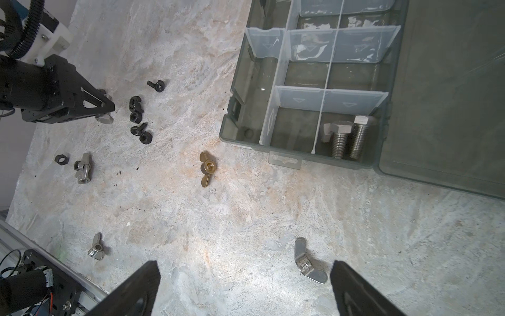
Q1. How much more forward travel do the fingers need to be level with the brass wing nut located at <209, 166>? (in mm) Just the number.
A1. 209

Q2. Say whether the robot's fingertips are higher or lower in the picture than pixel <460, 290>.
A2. Higher

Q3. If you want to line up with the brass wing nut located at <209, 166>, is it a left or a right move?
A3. left

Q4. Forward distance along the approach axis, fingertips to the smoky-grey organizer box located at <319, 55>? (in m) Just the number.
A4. 0.239

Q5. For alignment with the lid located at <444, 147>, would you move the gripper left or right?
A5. right

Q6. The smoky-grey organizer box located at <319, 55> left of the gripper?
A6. No

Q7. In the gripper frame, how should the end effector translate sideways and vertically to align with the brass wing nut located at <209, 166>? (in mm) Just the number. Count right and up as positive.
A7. (-56, -45)

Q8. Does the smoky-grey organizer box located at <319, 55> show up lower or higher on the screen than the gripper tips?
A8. Higher

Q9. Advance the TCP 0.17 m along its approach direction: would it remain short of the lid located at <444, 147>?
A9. No

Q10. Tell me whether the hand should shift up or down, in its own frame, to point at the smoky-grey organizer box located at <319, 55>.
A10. up

